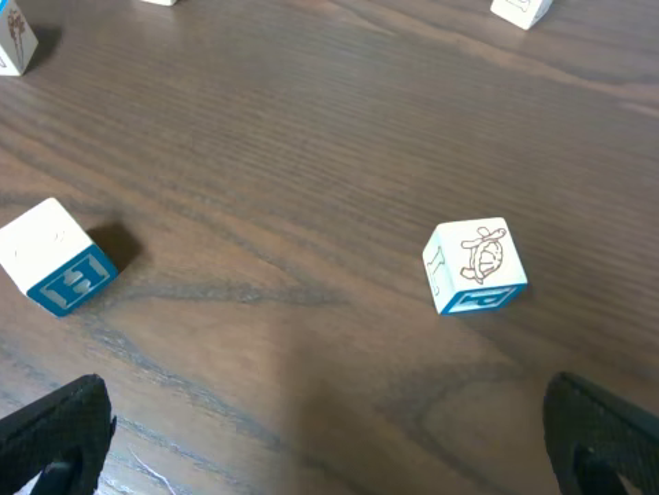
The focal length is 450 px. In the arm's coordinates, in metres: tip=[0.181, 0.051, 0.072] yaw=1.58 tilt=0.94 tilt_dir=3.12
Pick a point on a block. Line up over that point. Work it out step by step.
Block: pixel (59, 268)
Spot straight below the gripper: (310, 447)
Error right in the picture ≈ -0.096 m
Error up in the picture ≈ 0.058 m
Picture right, in the arm's axes = (cos(yaw), sin(yaw)) = (cos(1.58), sin(1.58)) = (-0.009, 1.000)
Picture up, in the arm's axes = (-sin(yaw), cos(yaw)) = (-1.000, -0.009)
Move = error right × picture right + error up × picture up = -0.096 × (-0.009, 1.000) + 0.058 × (-1.000, -0.009) = (-0.057, -0.097) m
New position = tip + move = (0.181, 0.051) + (-0.057, -0.097) = (0.124, -0.046) m
Length of the move = √((-0.057)² + (-0.097)²) = 0.113 m
Already lined up (within 0.02 m)? 0.113 ≥ 0.02, so no
